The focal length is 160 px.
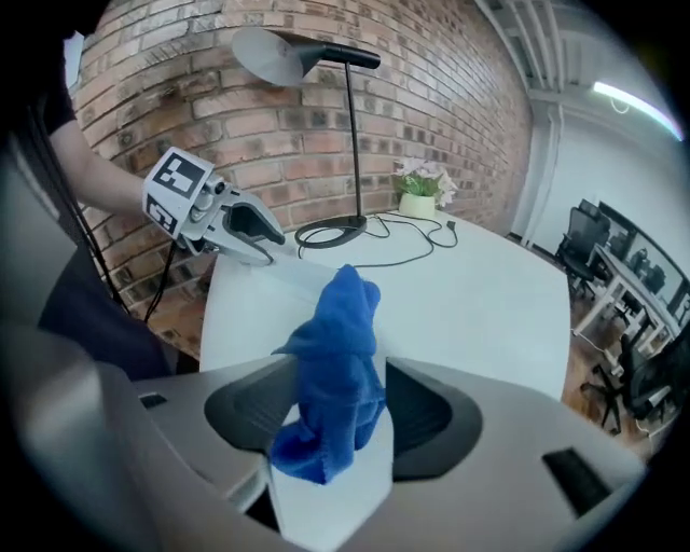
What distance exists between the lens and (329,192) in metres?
0.443

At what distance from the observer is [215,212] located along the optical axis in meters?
0.177

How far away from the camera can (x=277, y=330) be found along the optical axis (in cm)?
19.0

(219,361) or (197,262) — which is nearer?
(219,361)

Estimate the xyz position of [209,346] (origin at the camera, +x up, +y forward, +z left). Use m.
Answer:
(-0.093, 0.164, 0.171)

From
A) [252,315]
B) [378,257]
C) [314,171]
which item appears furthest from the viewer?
[314,171]

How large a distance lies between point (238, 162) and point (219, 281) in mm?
272

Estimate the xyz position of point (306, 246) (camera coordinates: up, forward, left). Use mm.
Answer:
(63, 358, 82)

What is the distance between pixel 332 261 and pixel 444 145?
0.769 meters

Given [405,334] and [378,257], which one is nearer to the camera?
[405,334]

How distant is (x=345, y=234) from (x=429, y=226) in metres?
0.277

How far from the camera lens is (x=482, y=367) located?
0.441 feet

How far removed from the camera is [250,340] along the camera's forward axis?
0.177 m

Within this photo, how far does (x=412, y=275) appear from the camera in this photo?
271 mm

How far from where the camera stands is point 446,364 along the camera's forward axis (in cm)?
14.5

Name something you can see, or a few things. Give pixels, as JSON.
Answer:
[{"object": "cloth", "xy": [340, 368]}]

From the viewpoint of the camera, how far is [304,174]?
38.2 centimetres

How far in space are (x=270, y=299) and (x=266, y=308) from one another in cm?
2.0
